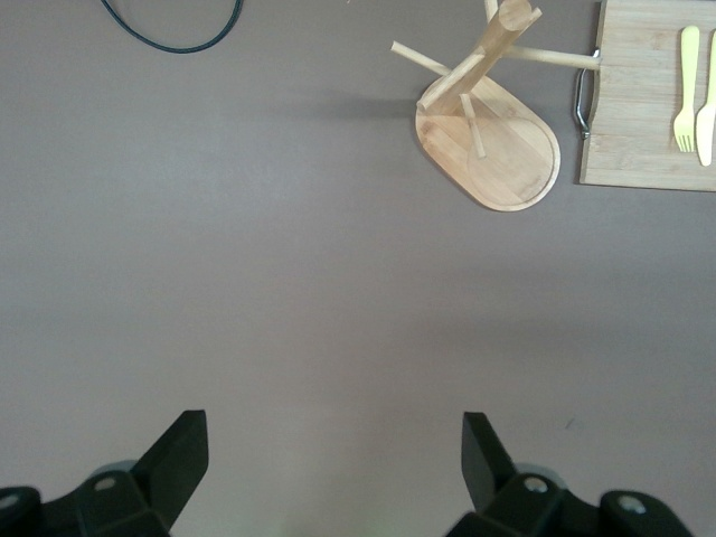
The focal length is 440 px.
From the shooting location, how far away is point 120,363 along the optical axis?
2.134 ft

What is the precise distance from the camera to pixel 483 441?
128 mm

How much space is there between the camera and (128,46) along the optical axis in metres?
0.59

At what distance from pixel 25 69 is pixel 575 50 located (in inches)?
29.68

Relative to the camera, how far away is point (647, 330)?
63.4 centimetres

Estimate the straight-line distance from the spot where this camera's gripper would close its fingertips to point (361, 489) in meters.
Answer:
0.58

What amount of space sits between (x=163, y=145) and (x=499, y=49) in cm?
46.4

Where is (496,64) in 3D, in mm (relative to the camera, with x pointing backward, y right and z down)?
(-586, 183, -284)

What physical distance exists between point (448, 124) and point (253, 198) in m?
0.29

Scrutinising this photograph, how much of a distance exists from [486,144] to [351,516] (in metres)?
0.60

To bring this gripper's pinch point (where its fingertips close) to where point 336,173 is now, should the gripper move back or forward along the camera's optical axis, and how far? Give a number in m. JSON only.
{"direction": "forward", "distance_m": 0.444}

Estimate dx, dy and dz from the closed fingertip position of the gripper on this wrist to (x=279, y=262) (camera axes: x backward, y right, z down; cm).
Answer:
(-46.2, -10.9, -7.8)

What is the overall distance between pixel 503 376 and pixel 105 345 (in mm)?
599

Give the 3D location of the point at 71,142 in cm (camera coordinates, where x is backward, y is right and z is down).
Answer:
(-60.7, -41.0, -18.5)

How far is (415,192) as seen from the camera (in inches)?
24.06

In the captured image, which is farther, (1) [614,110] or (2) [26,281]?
(2) [26,281]

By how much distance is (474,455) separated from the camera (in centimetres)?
13.3

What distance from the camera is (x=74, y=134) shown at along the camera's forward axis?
60.5 centimetres

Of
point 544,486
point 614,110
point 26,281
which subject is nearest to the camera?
point 544,486

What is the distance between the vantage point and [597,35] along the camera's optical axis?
0.57 meters

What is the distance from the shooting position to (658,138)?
1.905ft

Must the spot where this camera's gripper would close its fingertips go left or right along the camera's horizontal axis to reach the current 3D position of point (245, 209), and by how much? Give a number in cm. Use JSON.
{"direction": "left", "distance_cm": 15.5}

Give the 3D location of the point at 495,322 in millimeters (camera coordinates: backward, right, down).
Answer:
(-635, 196, 72)

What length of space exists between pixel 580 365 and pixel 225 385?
20.95 inches

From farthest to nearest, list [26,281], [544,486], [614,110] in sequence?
[26,281], [614,110], [544,486]

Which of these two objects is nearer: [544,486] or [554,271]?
[544,486]
